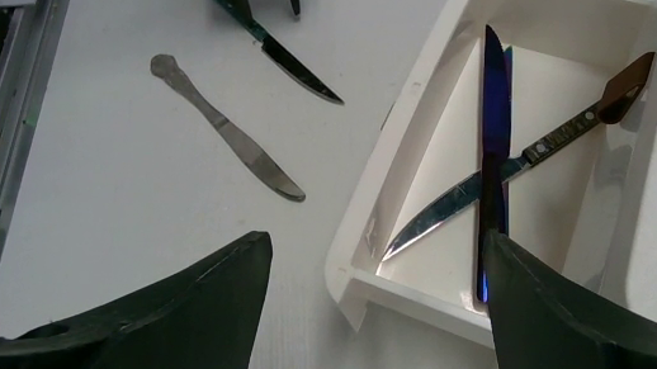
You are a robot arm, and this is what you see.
**Identify the one nearer the gripper fingertips: the iridescent blue knife seen at (495,131) or the silver knife seen at (435,214).
[A] the silver knife [B] the iridescent blue knife**
A

